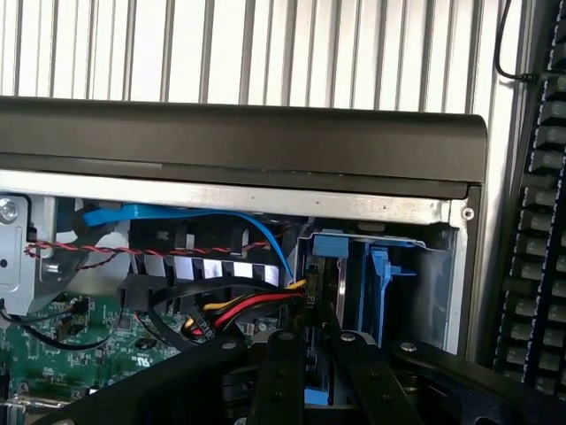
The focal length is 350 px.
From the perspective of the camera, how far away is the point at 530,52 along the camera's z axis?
292 millimetres

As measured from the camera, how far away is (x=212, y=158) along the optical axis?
151mm

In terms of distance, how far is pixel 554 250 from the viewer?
0.865ft

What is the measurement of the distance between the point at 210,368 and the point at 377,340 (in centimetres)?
12.1

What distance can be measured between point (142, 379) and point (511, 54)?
363mm

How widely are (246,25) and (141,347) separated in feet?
1.035

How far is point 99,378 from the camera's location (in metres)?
0.327

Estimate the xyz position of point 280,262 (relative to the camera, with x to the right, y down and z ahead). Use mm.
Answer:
(-1, 28, 215)

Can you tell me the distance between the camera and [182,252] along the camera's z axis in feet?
0.712

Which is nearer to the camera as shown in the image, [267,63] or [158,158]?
[158,158]

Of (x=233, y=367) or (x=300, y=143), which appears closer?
(x=233, y=367)

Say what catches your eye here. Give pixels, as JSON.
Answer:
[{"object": "flat blue cable", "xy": [178, 213]}]

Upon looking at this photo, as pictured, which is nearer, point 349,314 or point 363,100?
point 349,314

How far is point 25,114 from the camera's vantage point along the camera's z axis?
6.45 inches

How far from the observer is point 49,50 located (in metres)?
0.349

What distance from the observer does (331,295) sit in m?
0.170

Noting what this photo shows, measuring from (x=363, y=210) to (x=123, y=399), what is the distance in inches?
4.18

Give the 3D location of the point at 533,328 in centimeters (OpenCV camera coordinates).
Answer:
(19.4, 8.7, 26.6)
